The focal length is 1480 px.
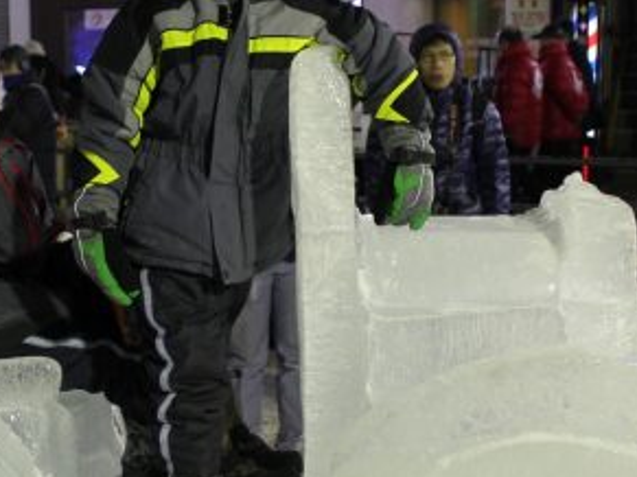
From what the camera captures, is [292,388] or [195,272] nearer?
[195,272]

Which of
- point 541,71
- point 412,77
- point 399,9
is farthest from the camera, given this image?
point 399,9

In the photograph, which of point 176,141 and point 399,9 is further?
point 399,9

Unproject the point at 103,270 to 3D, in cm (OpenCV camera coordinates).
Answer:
(-50, 7, 344)

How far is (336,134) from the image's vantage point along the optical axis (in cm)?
306

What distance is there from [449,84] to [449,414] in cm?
513

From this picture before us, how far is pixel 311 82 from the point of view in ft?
10.1

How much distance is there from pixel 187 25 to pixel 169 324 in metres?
0.71

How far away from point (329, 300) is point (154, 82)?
777mm

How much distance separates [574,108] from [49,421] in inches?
393

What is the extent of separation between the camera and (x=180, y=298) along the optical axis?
3521 mm

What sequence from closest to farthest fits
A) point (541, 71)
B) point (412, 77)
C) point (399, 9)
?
point (412, 77)
point (541, 71)
point (399, 9)

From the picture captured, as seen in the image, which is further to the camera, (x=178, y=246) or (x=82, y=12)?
(x=82, y=12)

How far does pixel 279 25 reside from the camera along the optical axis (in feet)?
11.4

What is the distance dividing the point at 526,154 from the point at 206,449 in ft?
29.7

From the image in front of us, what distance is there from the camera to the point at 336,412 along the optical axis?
9.97 ft

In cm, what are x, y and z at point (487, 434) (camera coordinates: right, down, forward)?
(33, 38, 288)

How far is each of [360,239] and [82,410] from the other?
95 cm

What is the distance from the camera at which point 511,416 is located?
2.88m

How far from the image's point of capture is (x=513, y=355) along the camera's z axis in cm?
292

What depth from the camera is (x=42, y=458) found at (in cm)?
314

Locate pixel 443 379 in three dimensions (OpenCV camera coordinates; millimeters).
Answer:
(246, 280, 2933)

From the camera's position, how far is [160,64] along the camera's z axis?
11.4 feet
